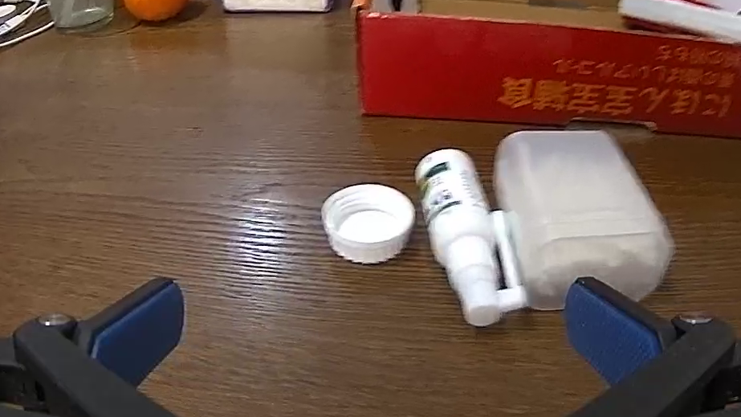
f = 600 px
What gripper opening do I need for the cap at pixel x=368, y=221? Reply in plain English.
4.2 cm or so.
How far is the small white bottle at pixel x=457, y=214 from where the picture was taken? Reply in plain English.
Estimated at 26.0 cm.
